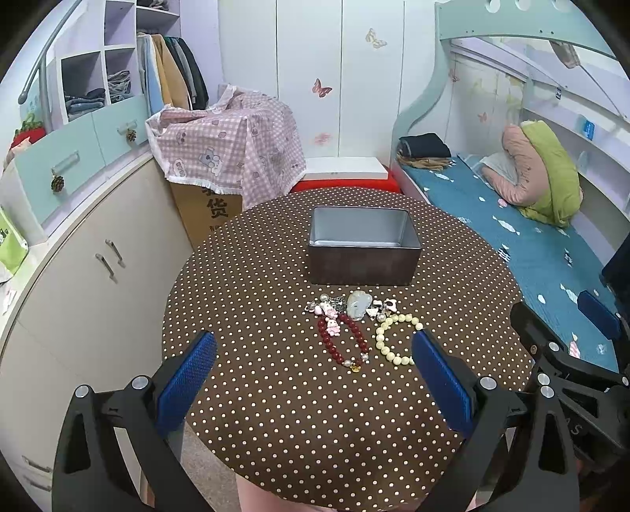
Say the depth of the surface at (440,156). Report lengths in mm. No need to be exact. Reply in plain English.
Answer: The surface at (440,156) lies at roughly 1323 millimeters from the camera.
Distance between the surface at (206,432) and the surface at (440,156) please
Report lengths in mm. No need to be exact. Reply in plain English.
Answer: Measured point to point, the surface at (206,432) and the surface at (440,156) are 1698 millimeters apart.
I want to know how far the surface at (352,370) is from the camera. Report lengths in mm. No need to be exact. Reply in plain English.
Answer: The scene depth at the surface at (352,370) is 248 millimeters.
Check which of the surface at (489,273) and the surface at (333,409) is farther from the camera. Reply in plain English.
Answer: Between the surface at (489,273) and the surface at (333,409), the one lying at greater depth is the surface at (489,273).
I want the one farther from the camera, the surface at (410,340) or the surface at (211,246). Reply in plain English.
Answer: Measured from the camera, the farther of the surface at (410,340) and the surface at (211,246) is the surface at (211,246).
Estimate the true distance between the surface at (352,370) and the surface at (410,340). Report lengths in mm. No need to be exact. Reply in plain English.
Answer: The segment joining the surface at (352,370) and the surface at (410,340) has a length of 81 millimeters.
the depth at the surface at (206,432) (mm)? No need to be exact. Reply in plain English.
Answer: From the viewpoint of this photo, the surface at (206,432) is 193 millimeters away.
